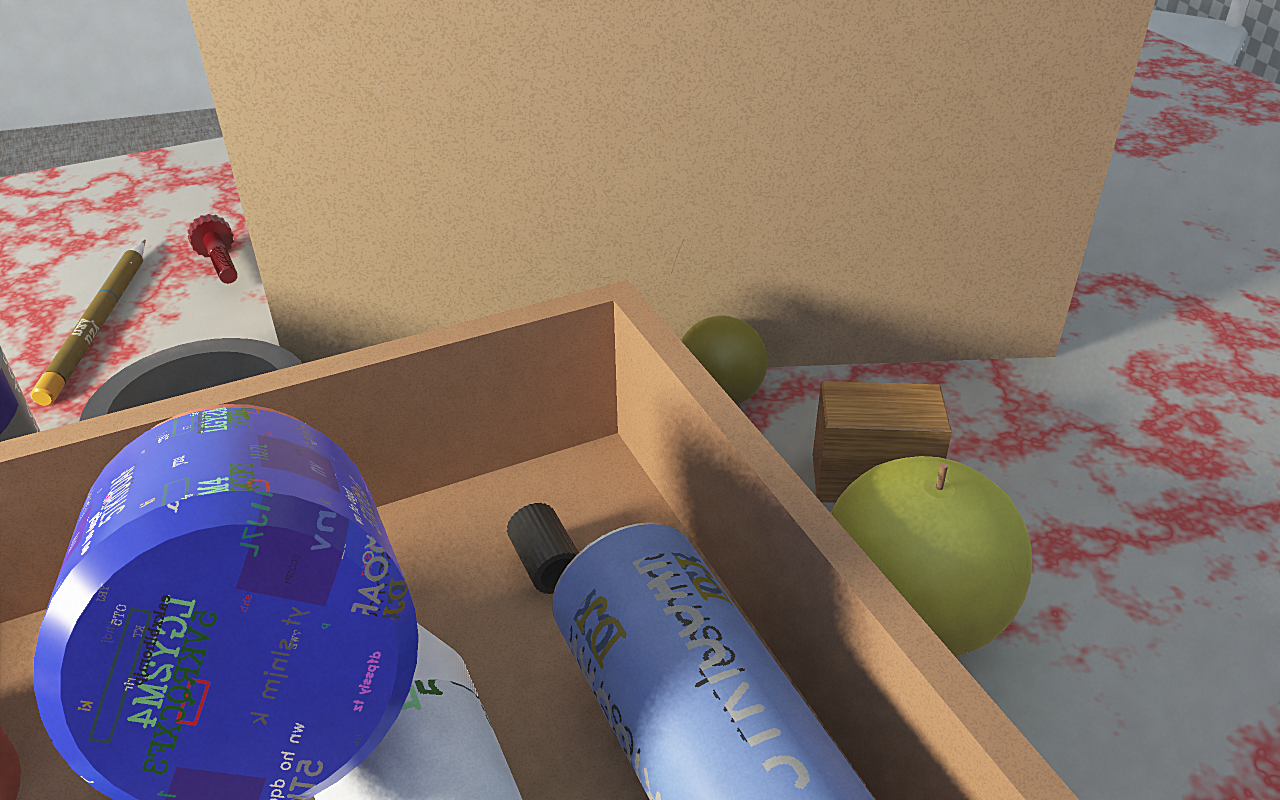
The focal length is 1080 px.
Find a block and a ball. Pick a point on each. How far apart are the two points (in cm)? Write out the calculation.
Block: pixel (874, 429), depth ~ 43.2 cm
Ball: pixel (729, 354), depth ~ 48.2 cm
Gap across the image ~ 6.3 cm
Depth gap = 48.2 - 43.2 = 5.0 cm
Distance = sqrt(gap across the image**2 + depth gap**2) = sqrt(6.3**2 + 5.0**2) = 8.0 cm
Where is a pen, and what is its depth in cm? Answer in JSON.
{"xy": [87, 327], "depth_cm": 55.4}
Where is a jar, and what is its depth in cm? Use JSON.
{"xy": [225, 616], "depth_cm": 24.9}
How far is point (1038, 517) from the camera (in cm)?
45.1
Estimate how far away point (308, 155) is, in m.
0.455
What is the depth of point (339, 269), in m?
0.490
